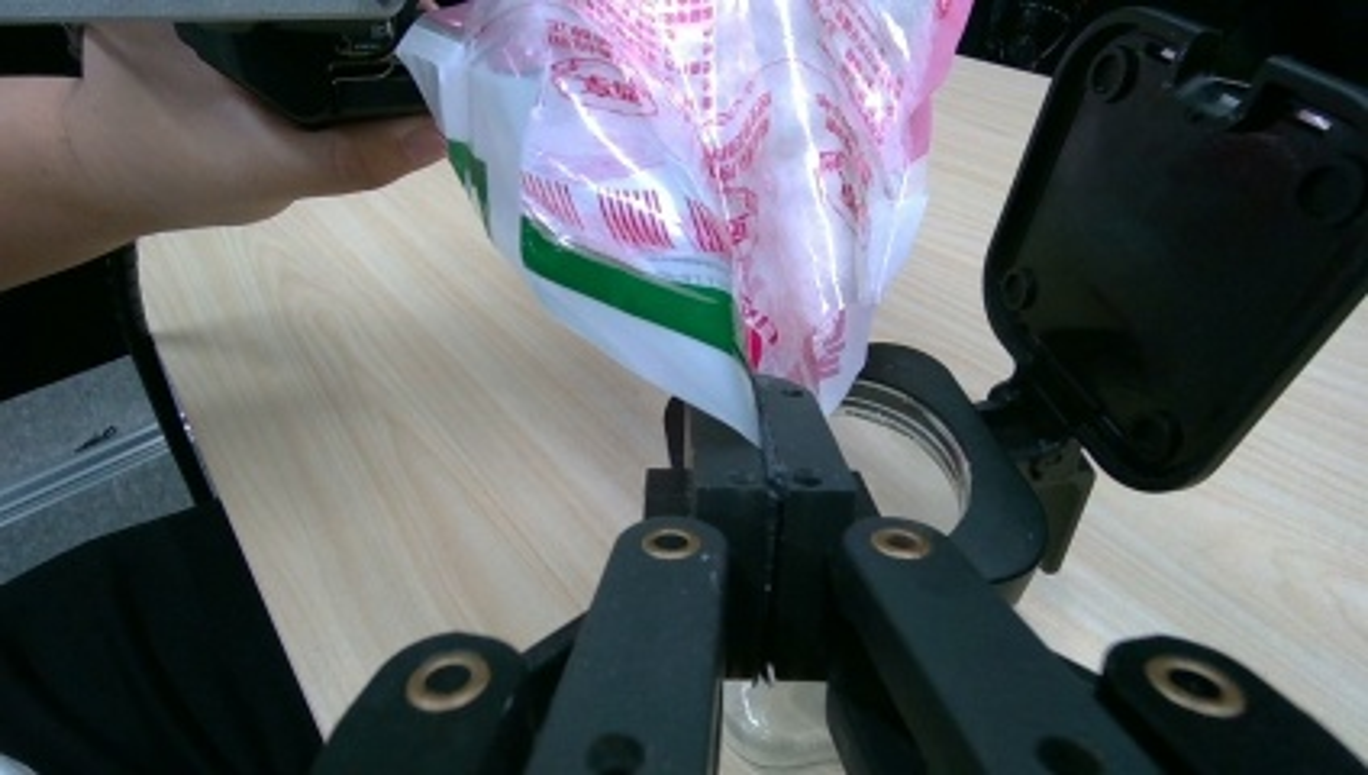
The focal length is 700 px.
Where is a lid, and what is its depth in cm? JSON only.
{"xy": [1176, 272], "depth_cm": 12.1}
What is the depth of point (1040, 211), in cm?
15.7
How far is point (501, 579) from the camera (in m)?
0.23
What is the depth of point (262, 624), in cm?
31.5
